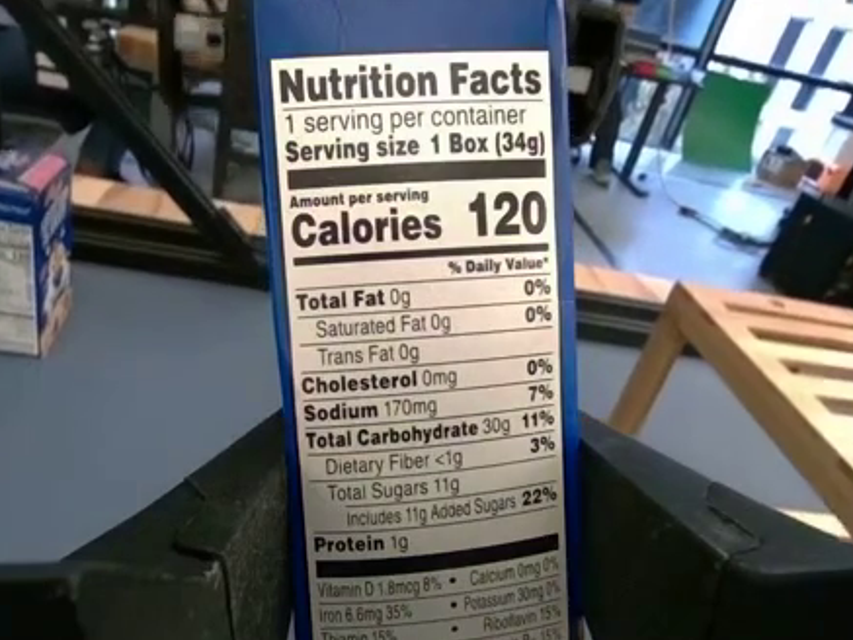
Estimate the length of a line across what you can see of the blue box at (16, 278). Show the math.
Real size ≈ 12.9 cm
Endpoints: (16, 149), (16, 352)
Size in pixels = 352 - 149 = 203 px
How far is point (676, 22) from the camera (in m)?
4.028
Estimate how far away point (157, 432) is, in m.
0.392
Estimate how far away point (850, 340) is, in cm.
31.1
